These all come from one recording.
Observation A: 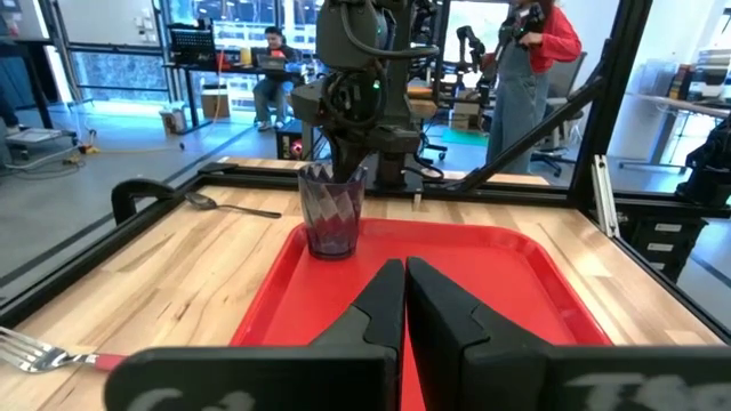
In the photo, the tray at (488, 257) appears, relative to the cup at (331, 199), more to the right.
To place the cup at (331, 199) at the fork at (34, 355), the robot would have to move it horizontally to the left in the image.
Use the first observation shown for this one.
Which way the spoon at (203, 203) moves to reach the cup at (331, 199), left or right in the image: right.
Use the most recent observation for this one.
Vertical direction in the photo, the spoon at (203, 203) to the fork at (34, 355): down.
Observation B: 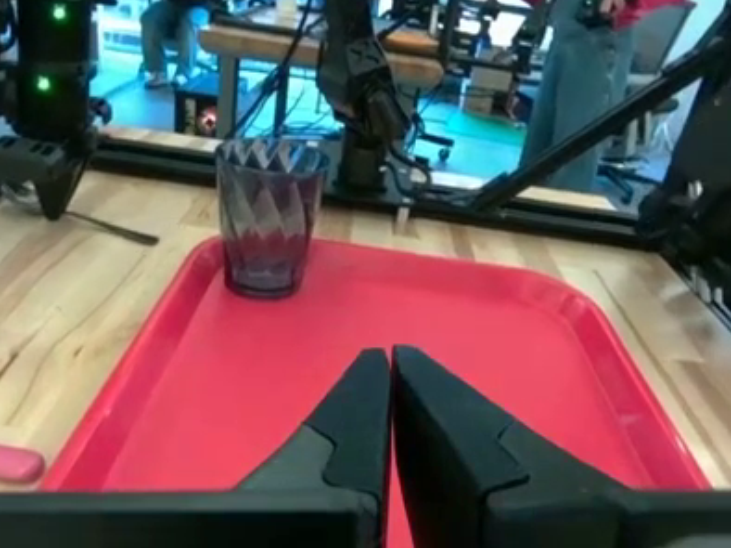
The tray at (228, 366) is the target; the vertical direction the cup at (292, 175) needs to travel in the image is down.
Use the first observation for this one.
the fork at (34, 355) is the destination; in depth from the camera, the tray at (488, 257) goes closer
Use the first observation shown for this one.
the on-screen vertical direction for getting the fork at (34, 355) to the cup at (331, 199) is up
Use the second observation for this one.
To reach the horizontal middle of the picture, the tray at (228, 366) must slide right.
